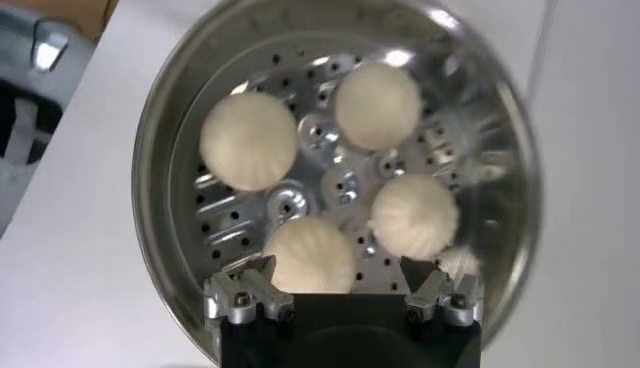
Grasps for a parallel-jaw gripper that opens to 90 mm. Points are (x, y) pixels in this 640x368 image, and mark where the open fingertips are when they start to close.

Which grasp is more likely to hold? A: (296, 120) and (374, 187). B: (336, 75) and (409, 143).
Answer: B

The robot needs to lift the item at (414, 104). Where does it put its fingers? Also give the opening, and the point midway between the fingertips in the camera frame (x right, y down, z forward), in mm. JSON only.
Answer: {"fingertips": [[340, 70], [404, 149]], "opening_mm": 90, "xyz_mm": [43, -66, 290]}

